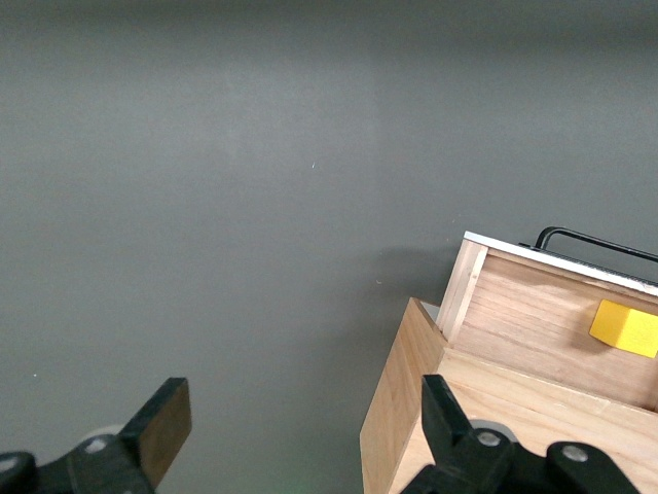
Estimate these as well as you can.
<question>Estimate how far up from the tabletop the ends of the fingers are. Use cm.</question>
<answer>45.4</answer>
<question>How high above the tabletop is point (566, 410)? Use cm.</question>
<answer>20.4</answer>
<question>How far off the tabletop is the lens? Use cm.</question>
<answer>60.6</answer>
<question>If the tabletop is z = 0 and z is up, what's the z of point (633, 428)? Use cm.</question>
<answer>20.4</answer>
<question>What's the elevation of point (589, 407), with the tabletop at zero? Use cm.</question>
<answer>20.2</answer>
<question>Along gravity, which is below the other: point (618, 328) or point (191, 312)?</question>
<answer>point (191, 312)</answer>
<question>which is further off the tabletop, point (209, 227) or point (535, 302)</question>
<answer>point (535, 302)</answer>
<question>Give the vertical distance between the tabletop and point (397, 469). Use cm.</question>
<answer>19.3</answer>
